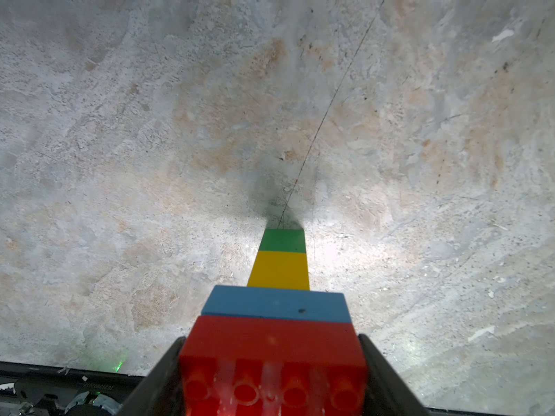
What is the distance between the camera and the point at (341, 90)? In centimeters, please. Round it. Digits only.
16
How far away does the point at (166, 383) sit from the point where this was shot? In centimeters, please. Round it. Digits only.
7
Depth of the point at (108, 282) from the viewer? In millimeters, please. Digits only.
213
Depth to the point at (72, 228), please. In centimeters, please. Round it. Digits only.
20
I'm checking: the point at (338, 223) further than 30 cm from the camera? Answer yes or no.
No.
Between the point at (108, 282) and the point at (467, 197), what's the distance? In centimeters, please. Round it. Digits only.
30
